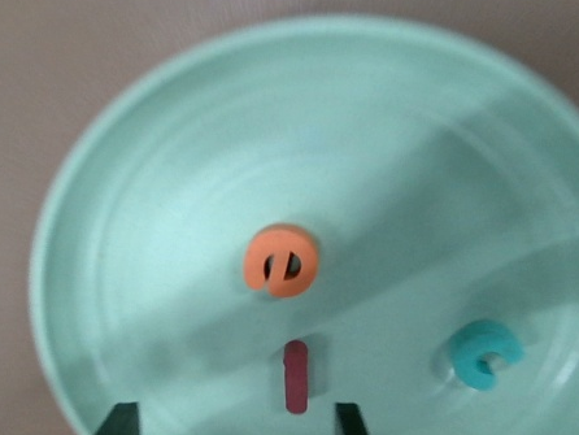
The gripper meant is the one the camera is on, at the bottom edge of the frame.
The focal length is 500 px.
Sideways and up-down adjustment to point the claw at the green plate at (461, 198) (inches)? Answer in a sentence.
Move 2.9 inches right and 2.9 inches up.
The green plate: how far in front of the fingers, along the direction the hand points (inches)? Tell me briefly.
Something like 0.2 inches.
